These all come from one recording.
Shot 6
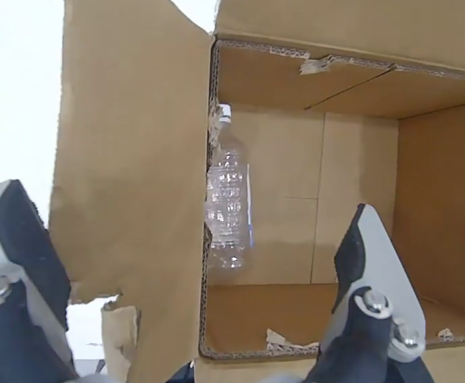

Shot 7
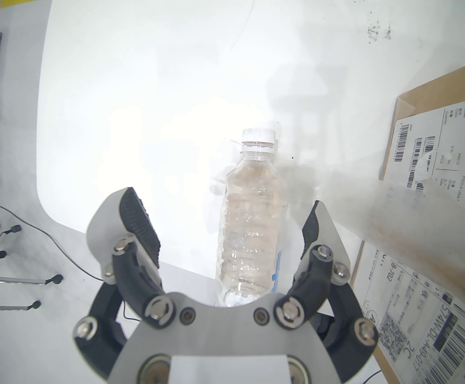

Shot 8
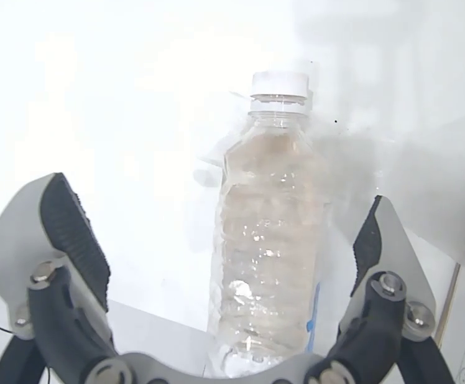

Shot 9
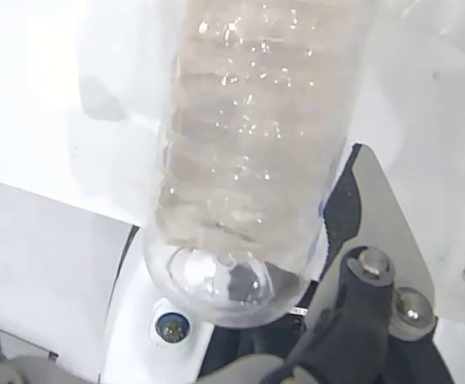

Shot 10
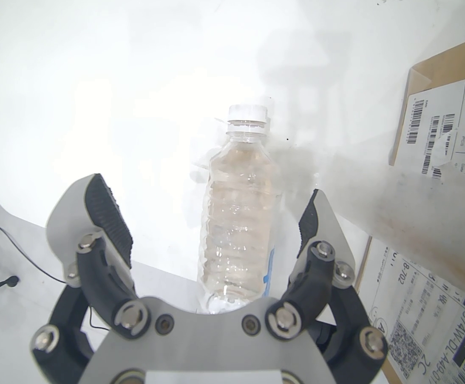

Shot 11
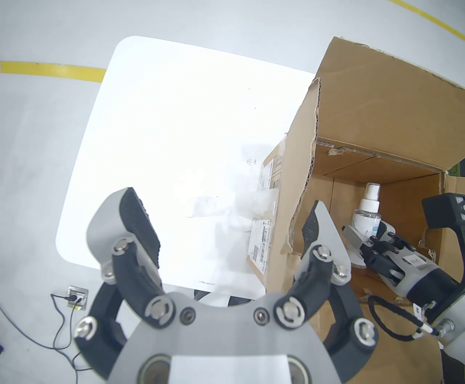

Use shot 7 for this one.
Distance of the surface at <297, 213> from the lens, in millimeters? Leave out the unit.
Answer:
196
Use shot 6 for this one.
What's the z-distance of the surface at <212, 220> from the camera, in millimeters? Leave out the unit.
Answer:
382
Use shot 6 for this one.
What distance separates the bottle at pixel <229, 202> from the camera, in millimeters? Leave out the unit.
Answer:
386
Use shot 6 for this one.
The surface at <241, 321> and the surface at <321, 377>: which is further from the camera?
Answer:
surface at <241, 321>
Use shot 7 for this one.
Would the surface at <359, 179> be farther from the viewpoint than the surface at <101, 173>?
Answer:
No
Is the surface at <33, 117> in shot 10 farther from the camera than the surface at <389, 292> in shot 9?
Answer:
Yes
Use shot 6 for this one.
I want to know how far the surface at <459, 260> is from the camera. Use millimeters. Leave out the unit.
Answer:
363
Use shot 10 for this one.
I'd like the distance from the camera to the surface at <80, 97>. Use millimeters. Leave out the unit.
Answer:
191
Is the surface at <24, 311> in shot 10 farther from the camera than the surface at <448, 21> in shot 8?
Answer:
Yes
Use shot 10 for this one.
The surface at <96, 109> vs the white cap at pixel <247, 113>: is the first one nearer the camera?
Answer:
No
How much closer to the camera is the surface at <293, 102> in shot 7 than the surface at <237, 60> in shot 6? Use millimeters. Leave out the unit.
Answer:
82
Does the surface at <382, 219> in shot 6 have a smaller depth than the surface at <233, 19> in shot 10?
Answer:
No
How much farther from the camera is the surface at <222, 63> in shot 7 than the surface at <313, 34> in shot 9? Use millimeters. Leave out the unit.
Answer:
68
